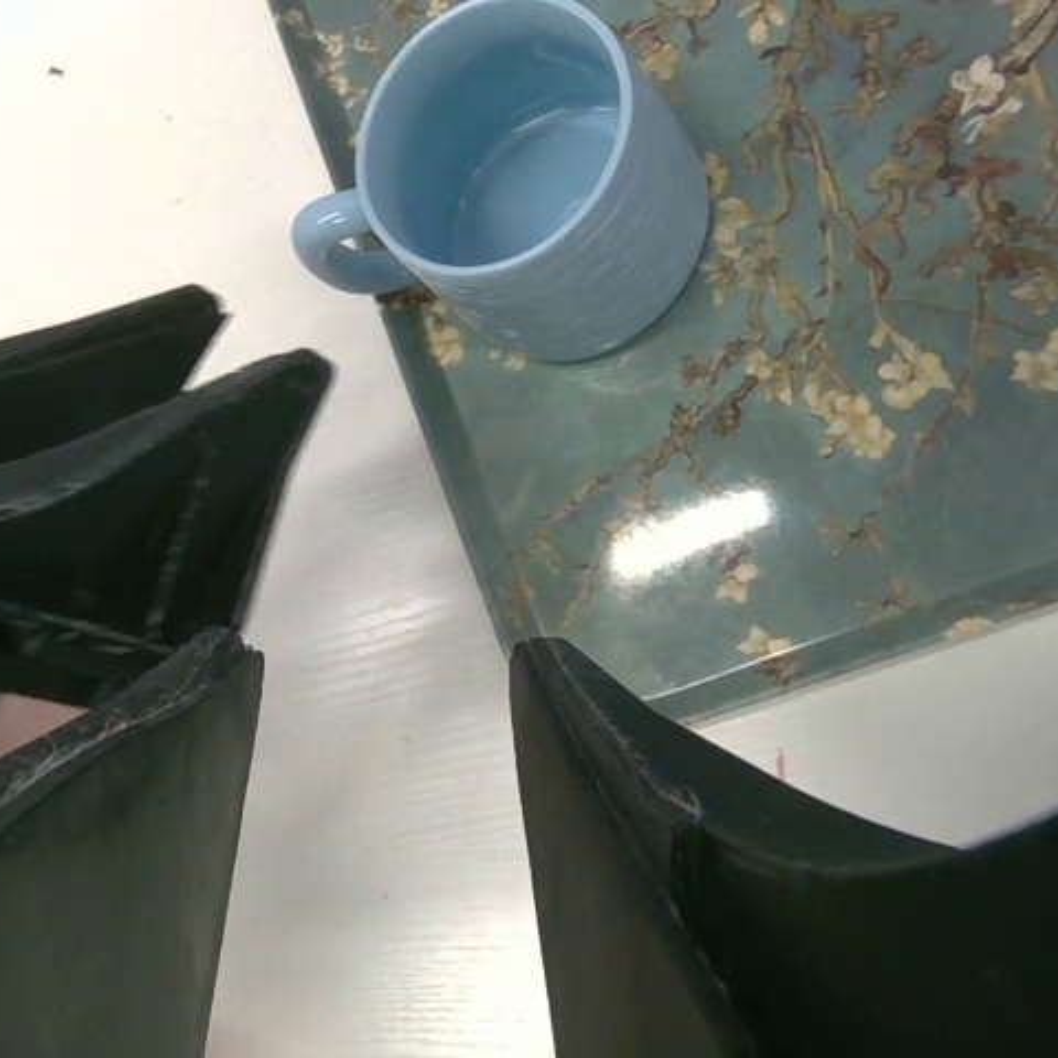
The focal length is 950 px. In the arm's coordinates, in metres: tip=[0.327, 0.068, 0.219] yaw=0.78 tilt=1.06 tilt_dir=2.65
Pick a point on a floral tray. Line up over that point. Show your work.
Floral tray: at (973, 397)
Spot straight below the gripper: (666, 640)
Error right in the picture ~ 0.098 m
Error up in the picture ~ 0.076 m
Picture right, in the arm's axes = (cos(yaw), sin(yaw)) = (cos(0.78), sin(0.78)) = (0.711, 0.703)
Picture up, in the arm's axes = (-sin(yaw), cos(yaw)) = (-0.703, 0.711)
Move = error right * picture right + error up * picture up = 0.098 * (0.711, 0.703) + 0.076 * (-0.703, 0.711) = (0.016, 0.123) m
Goal = tip + move = (0.327, 0.068) + (0.016, 0.123) = (0.343, 0.191) m
Length of the move = sqrt(0.016**2 + 0.123**2) = 0.124 m
Lined up to begin with (within 0.02 m)? 0.124 >= 0.02, so no
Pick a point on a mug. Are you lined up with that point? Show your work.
Mug: at (532, 199)
Spot straight below the gripper: (666, 640)
Error right in the picture ~ -0.045 m
Error up in the picture ~ 0.170 m
Picture right, in the arm's axes = (cos(yaw), sin(yaw)) = (cos(0.78), sin(0.78)) = (0.711, 0.703)
Picture up, in the arm's axes = (-sin(yaw), cos(yaw)) = (-0.703, 0.711)
Move = error right * picture right + error up * picture up = -0.045 * (0.711, 0.703) + 0.170 * (-0.703, 0.711) = (-0.152, 0.089) m
Goal = tip + move = (0.327, 0.068) + (-0.152, 0.089) = (0.175, 0.157) m
Length of the move = sqrt((-0.152)**2 + 0.089**2) = 0.176 m
Lined up (within 0.02 m)? 0.176 >= 0.02, so no
